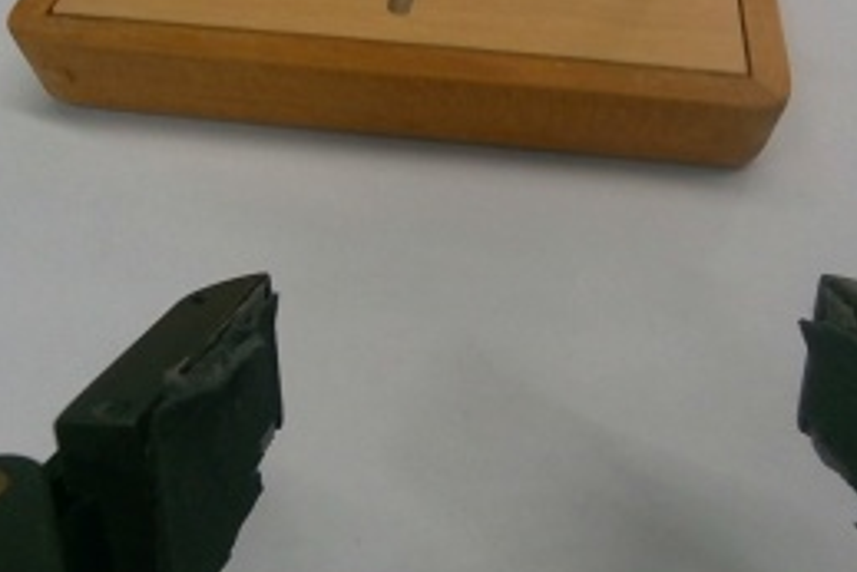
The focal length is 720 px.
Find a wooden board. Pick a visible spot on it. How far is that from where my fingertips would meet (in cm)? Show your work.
Where the fingertips would meet: at (535, 319), depth ≈ 11.2 cm
Wooden board: at (584, 38), depth ≈ 16.1 cm
Forward = object depth - fingertip depth = 16.1 - 11.2 = 4.9 cm
Right of the fingertips ≈ 1.5 cm
Down from the fingertips ≈ -6.0 cm
Straight-line distance = √(forward² + right² + down²) = √(4.9² + 1.5² + (-6.0)²) = 7.9 cm
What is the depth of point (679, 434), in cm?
13.6
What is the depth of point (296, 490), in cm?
12.9
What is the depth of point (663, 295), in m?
0.153
